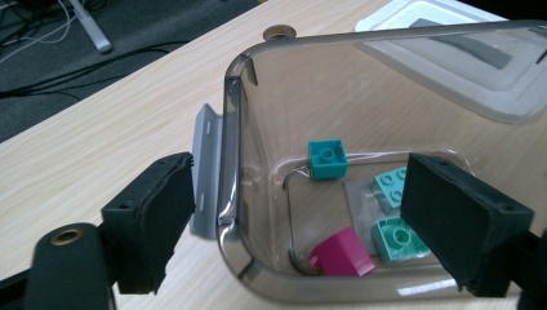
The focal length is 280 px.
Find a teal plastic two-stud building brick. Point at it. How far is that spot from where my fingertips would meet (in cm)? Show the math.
Where the fingertips would meet: pixel (297, 173), depth ≈ 11.4 cm
Teal plastic two-stud building brick: pixel (327, 153), depth ≈ 26.8 cm
Forward = object depth - fingertip depth = 26.8 - 11.4 = 15.4 cm
Right of the fingertips ≈ 4.2 cm
Down from the fingertips ≈ -1.0 cm
Straight-line distance = √(forward² + right² + down²) = √(15.4² + 4.2² + (-1.0)²) = 16.0 cm
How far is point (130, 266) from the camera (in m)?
0.069
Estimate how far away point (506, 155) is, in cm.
28.1
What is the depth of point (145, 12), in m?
1.633
